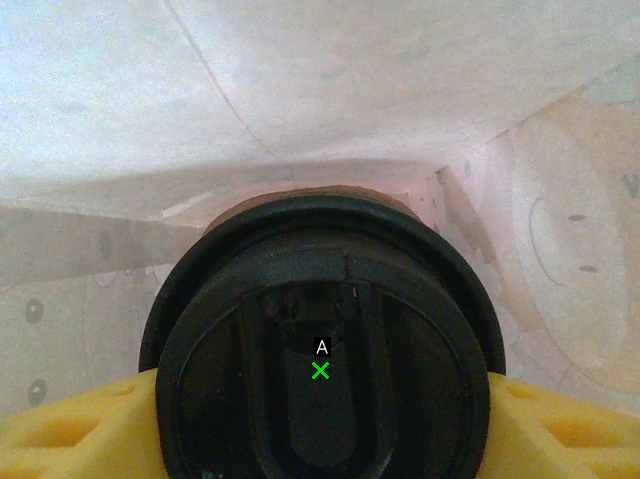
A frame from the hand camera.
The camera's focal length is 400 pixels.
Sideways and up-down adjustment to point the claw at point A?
left by 0.0 cm and up by 1.9 cm

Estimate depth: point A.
7.4 cm

